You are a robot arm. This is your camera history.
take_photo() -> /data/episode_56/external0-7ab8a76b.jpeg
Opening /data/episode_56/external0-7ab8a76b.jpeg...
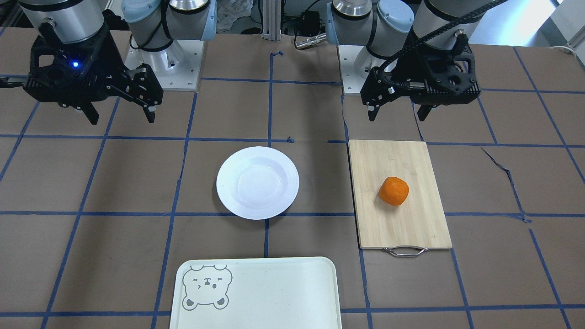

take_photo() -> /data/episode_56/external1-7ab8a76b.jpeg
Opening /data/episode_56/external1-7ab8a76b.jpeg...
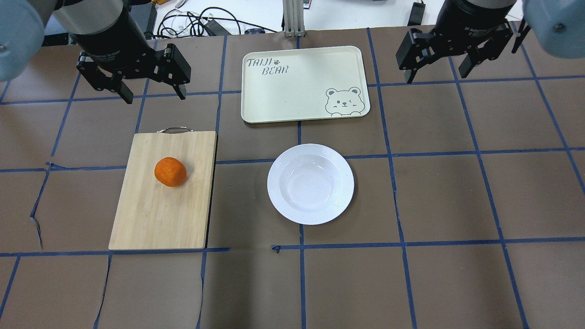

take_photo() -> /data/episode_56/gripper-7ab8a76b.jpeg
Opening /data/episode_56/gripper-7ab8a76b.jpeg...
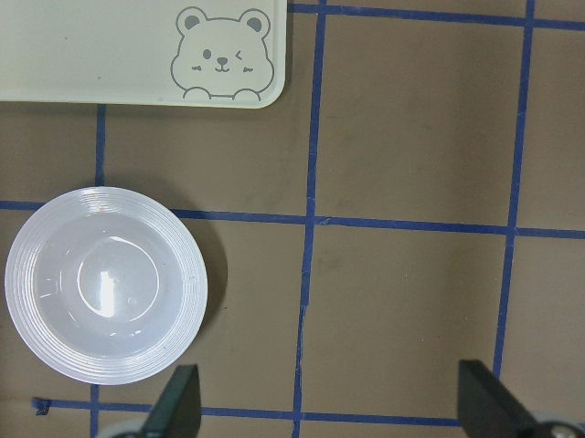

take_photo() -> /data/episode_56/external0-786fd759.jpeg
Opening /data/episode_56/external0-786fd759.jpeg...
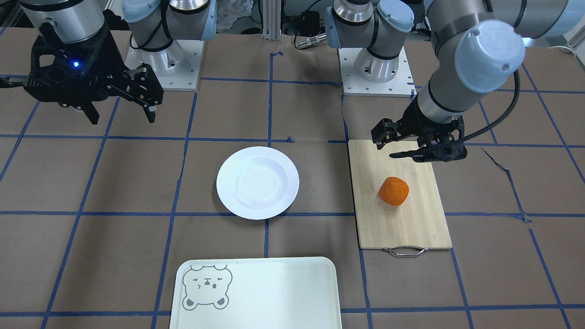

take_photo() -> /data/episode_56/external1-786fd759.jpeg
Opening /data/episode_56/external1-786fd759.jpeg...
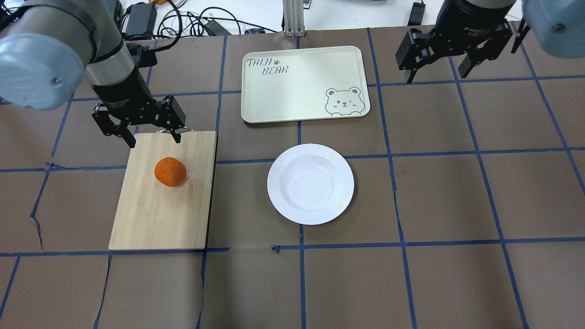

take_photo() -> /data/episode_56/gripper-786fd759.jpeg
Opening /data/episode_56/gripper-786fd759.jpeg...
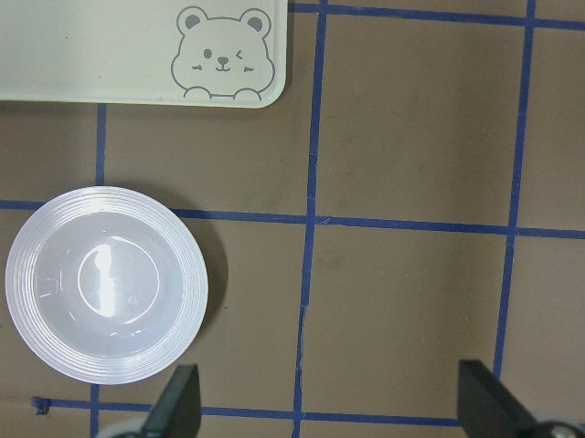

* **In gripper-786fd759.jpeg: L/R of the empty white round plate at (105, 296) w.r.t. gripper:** left
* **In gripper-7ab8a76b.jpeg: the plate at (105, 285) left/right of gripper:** left
